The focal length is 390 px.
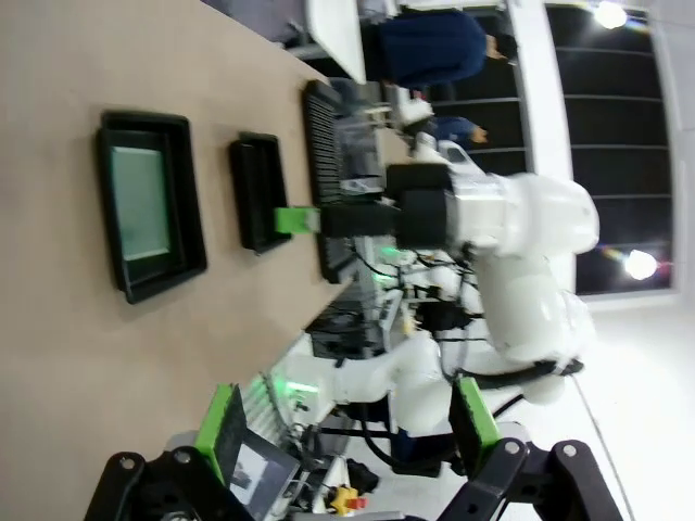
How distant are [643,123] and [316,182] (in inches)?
229.21

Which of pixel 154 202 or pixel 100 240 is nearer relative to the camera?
pixel 100 240

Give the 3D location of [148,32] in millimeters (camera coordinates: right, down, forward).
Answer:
(-241, -282, 370)

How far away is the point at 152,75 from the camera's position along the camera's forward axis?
391 mm

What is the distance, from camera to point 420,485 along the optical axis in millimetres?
2832

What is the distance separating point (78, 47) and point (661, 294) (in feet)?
22.701

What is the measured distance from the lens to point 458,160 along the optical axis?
0.405 metres

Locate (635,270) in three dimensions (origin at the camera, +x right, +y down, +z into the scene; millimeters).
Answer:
(3514, 62, 3883)

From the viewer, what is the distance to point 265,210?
67.3 cm

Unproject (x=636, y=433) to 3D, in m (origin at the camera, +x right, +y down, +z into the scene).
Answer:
(2.603, 1.513, 2.606)

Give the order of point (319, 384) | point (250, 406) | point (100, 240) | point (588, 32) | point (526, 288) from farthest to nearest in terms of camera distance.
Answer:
point (588, 32)
point (319, 384)
point (250, 406)
point (526, 288)
point (100, 240)

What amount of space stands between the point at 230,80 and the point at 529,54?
5.450m

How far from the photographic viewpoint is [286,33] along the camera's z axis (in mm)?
2802

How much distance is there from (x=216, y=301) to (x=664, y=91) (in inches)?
254.03

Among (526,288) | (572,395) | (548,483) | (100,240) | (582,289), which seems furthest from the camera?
(582,289)

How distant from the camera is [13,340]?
0.745 feet

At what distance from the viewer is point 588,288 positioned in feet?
16.960

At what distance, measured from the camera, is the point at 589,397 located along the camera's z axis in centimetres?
331.3

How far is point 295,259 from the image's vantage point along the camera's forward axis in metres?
0.793

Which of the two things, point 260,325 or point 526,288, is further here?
point 260,325

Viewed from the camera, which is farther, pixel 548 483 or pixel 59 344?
pixel 59 344

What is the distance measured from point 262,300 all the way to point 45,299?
40.3cm

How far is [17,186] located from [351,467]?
244.2 cm
